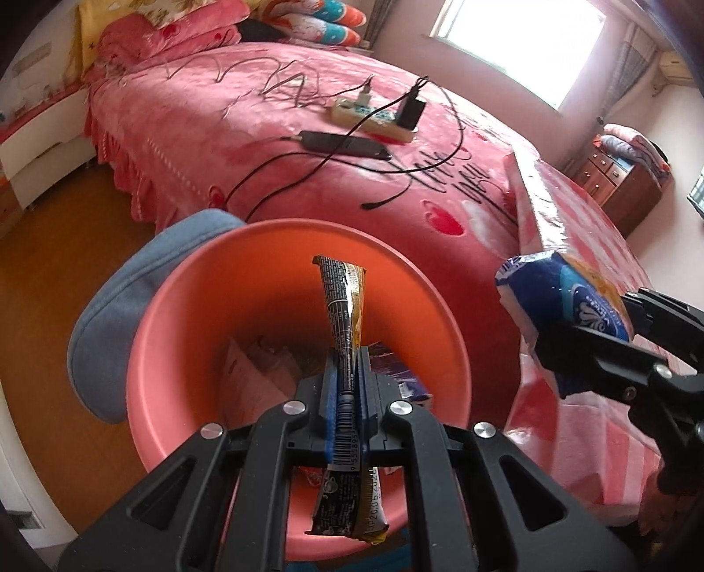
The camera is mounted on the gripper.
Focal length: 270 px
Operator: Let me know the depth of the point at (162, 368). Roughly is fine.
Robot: 0.12 meters.
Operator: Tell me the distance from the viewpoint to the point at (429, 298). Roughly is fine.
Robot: 0.20 meters.
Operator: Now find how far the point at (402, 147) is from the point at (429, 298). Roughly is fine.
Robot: 0.35 meters.
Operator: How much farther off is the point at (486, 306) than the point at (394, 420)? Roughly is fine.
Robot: 0.18 meters.
